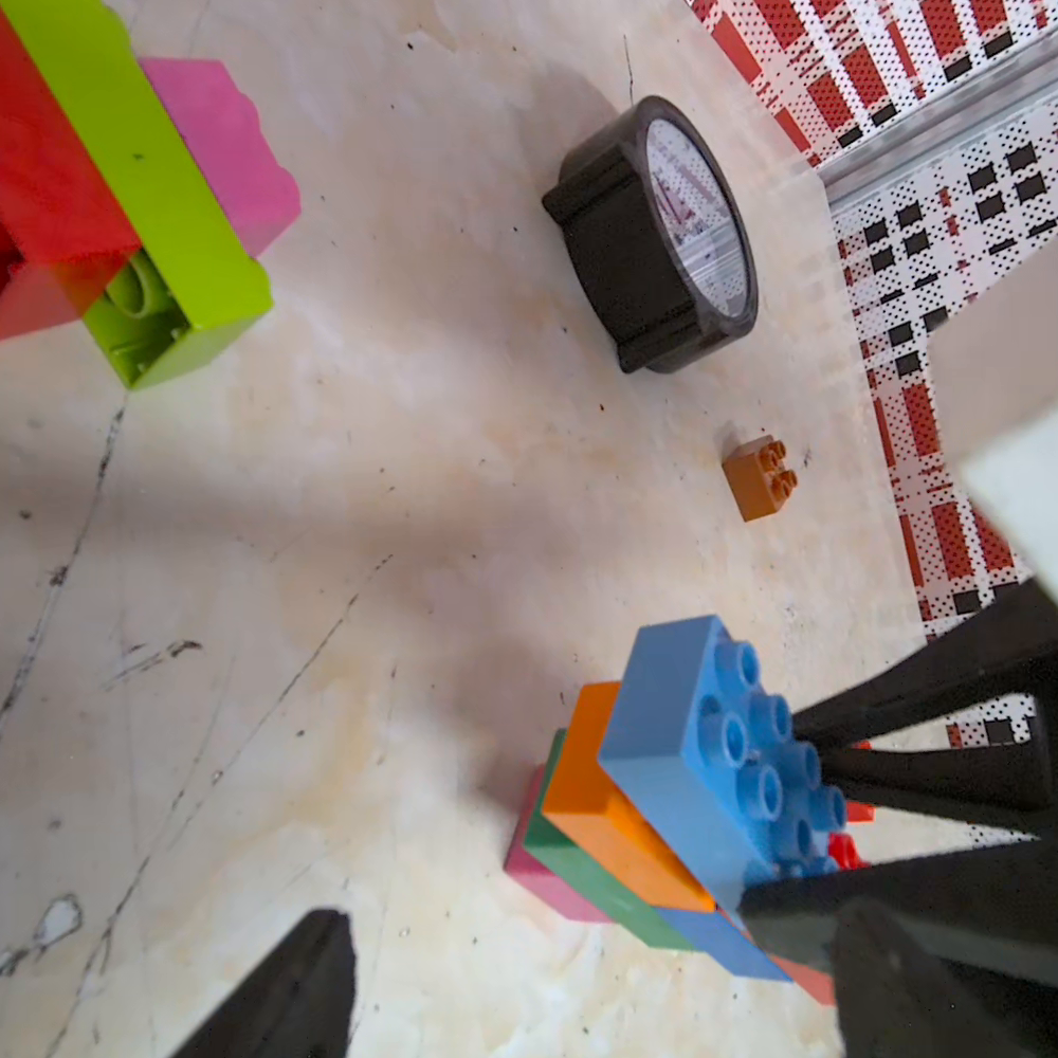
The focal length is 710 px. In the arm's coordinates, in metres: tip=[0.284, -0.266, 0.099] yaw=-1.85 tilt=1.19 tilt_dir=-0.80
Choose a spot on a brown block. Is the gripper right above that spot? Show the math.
Brown block: at (760, 478)
Going straight down, the gripper lands at: (250, 935)
Offset right in the image ≈ 0.212 m
Offset up in the image ≈ 0.190 m
Image right, in the arm's axes = (cos(yaw), sin(yaw)) = (cos(-1.85), sin(-1.85)) = (-0.276, -0.961)
Image up, in the arm's axes = (-sin(yaw), cos(yaw)) = (0.961, -0.276)
Move = offset right · image right + offset up · image up = 0.212 · (-0.276, -0.961) + 0.190 · (0.961, -0.276) = (0.124, -0.256) m
New position = tip + move = (0.284, -0.266) + (0.124, -0.256) = (0.408, -0.522) m
Length of the move = √(0.124² + (-0.256)²) = 0.284 m
Lined up (within 0.02 m)? 0.284 ≥ 0.02, so no
